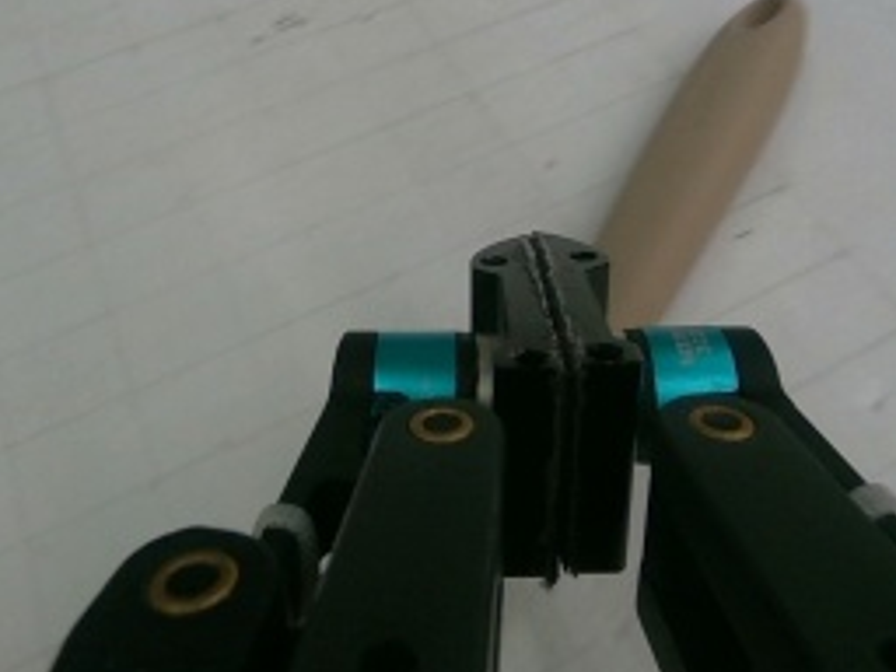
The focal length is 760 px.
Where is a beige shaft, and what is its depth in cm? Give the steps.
Pixel: (694, 162)
Edge pixels: (657, 133), (739, 180)
Apparent span = √((739 − 657)² + (180 − 133)²) = 95 px
Actual span ≈ 2.0 cm
Distance = focal length × actual span ÷ apparent span = 760 × 2.0 ÷ 95 = 16.0 cm
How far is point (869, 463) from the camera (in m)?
0.14
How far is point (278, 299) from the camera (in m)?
0.16
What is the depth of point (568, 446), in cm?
7.6
